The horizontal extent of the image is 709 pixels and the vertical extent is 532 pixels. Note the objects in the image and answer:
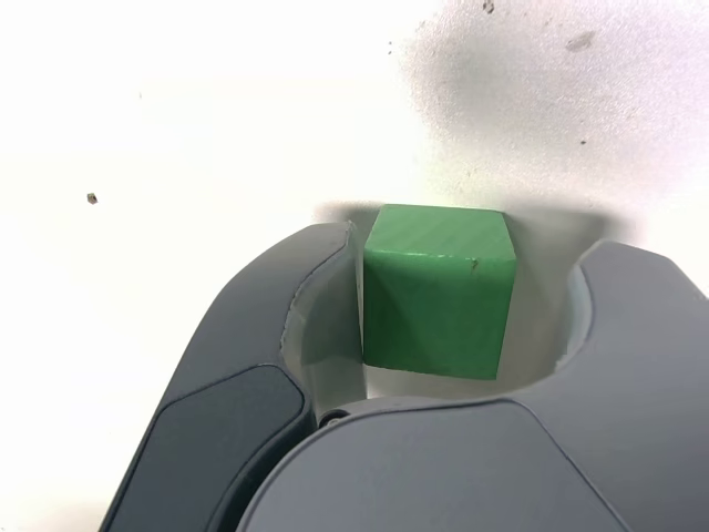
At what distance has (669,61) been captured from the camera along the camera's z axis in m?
0.118

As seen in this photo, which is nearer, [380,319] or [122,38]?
[380,319]

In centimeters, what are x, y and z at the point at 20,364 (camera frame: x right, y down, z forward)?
(-18.0, 5.3, 23.3)

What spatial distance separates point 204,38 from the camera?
0.458ft

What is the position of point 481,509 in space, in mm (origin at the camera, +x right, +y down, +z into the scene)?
(15, 28, 49)

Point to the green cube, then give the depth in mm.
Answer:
(438, 295), 114 mm

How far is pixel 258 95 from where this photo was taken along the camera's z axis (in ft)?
0.473

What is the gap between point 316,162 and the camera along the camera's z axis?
150 mm

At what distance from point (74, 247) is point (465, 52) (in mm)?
177

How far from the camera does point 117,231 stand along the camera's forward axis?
0.592 feet

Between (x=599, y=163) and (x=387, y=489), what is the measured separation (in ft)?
0.405

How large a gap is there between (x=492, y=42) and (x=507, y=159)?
0.034 meters

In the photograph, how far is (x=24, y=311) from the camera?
0.214m

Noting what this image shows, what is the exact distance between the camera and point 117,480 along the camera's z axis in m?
0.265

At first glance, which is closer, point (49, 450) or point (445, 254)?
point (445, 254)

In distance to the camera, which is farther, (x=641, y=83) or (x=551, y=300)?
(x=551, y=300)

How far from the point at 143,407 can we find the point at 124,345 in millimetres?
40

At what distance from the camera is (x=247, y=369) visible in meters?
0.075
